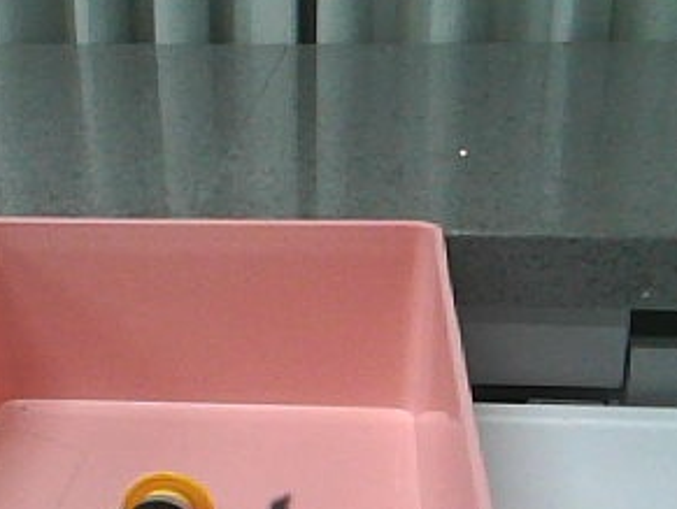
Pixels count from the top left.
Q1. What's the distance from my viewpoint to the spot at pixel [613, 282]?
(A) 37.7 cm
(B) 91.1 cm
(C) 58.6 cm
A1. C

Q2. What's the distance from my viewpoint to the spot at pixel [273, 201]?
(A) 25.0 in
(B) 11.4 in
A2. A

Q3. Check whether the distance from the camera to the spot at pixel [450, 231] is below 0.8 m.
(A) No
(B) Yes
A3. B

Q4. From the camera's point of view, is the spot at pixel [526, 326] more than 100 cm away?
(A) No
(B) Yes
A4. A

